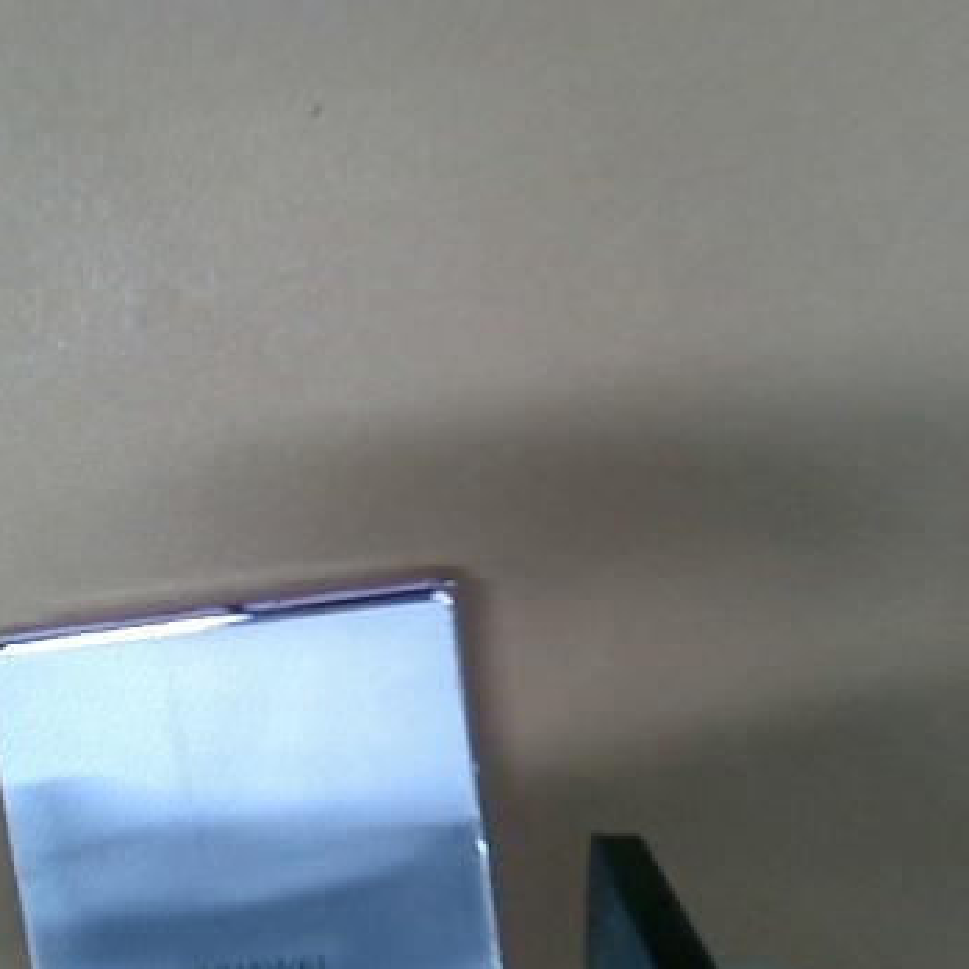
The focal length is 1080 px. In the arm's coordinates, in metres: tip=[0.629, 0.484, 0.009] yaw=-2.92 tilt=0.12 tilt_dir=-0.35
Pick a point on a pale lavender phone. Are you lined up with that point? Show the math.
Pale lavender phone: at (251, 856)
Spot straight below the gripper: (283, 862)
Gap right in the picture ≈ -0.005 m
Gap up in the picture ≈ 0.002 m
Picture right, in the arm's axes = (cos(yaw), sin(yaw)) = (cos(-2.92), sin(-2.92)) = (-0.976, -0.220)
Picture up, in the arm's axes = (-sin(yaw), cos(yaw)) = (0.220, -0.976)
Move = gap right × picture right + gap up × picture up = -0.005 × (-0.976, -0.220) + 0.002 × (0.220, -0.976) = (0.005, -0.001) m
Goal = tip + move = (0.629, 0.484) + (0.005, -0.001) = (0.634, 0.483) m
Length of the move = √(0.005² + (-0.001)²) = 0.005 m
Lined up (within 0.02 m)? 0.005 < 0.02, so yes
